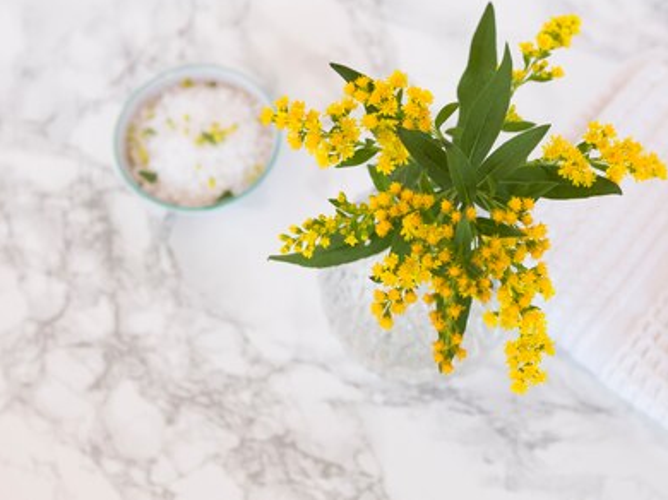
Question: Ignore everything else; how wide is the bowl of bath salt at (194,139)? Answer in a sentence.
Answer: It's about 9.5 centimeters across.

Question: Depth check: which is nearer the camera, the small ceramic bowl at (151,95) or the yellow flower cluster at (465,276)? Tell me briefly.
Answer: The yellow flower cluster.

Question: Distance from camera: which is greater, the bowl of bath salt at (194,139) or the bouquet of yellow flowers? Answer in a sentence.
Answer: The bowl of bath salt, it's more distant.

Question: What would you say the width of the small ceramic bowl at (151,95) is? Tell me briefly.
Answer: Roughly 9.6 centimeters.

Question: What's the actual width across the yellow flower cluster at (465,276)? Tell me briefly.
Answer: Looks like 9.9 centimeters.

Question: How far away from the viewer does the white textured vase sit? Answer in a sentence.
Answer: I'd say 77.7 centimeters.

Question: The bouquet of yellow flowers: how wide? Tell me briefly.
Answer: Around 17.7 centimeters, I'd say.

